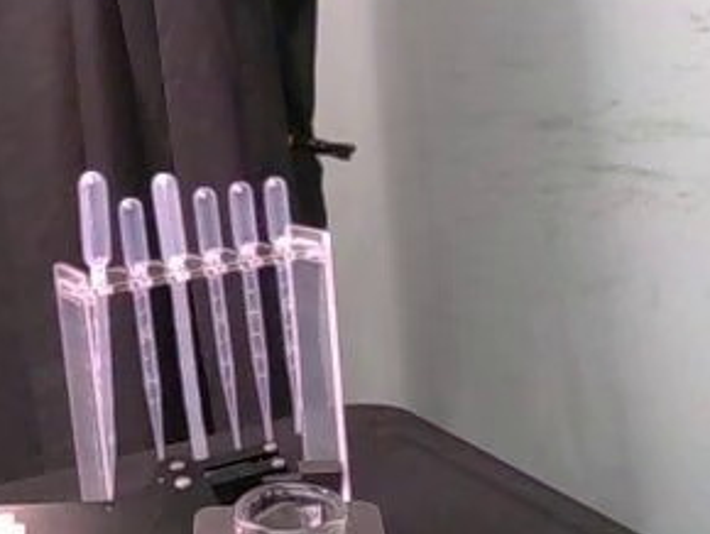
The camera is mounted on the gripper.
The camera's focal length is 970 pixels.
How far is the surface at (334, 483) from where the picture was taken?
1) 127.9 cm
2) 87.8 cm
3) 41.4 cm
4) 60.3 cm
3
Say which is more distant from the camera: the surface at (664, 226) or the surface at (226, 263).
1) the surface at (226, 263)
2) the surface at (664, 226)
2
in the picture how much farther away the surface at (410, 253) is than the surface at (91, 459)
1) 81.7 cm
2) 52.1 cm
3) 33.3 cm
4) 128.0 cm
1
Along the viewing direction, how far away is the surface at (583, 483)?
1) 66.4 cm
2) 194.7 cm
3) 333.5 cm
4) 113.7 cm
4
How far does the surface at (583, 483) sit from the surface at (334, 483)?
1) 144.6 cm
2) 267.2 cm
3) 78.3 cm
3
